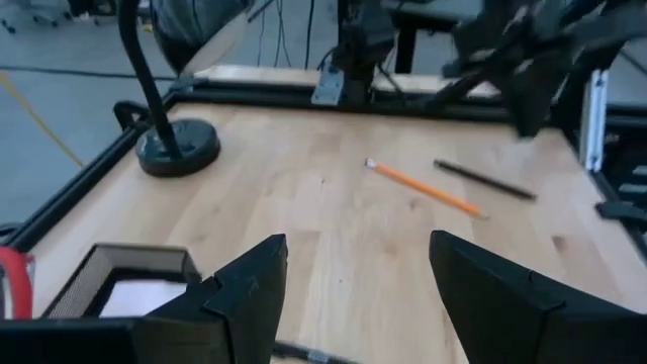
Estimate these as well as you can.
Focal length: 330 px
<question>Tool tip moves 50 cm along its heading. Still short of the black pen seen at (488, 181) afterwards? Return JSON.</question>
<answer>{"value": false}</answer>
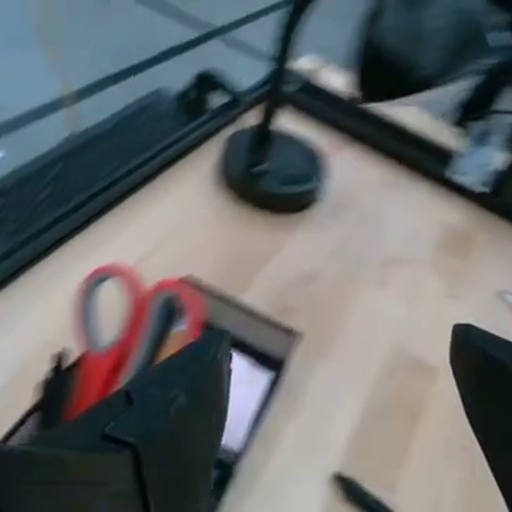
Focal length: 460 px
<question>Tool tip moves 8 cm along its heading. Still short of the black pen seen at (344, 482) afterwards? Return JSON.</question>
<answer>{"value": true}</answer>
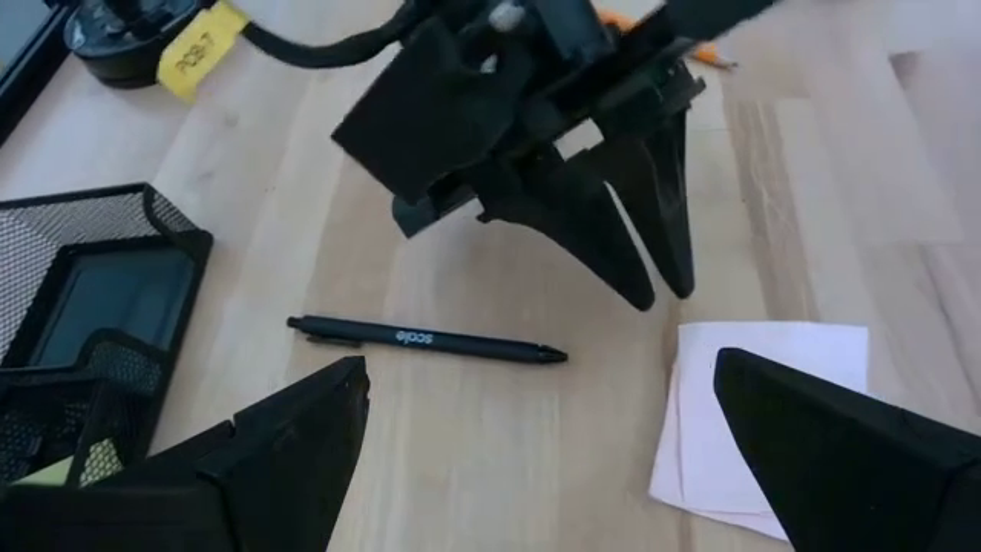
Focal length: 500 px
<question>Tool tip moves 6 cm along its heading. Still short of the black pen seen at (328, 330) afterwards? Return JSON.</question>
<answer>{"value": true}</answer>
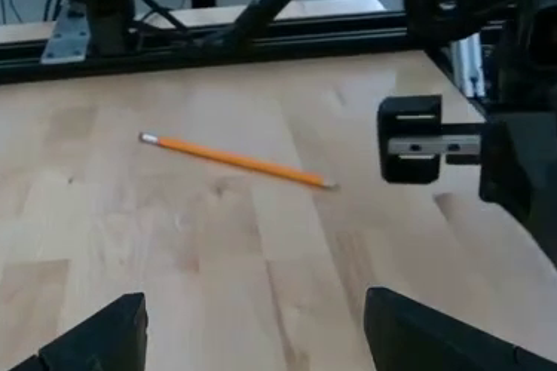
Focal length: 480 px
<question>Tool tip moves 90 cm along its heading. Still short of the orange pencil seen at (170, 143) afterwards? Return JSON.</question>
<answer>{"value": false}</answer>
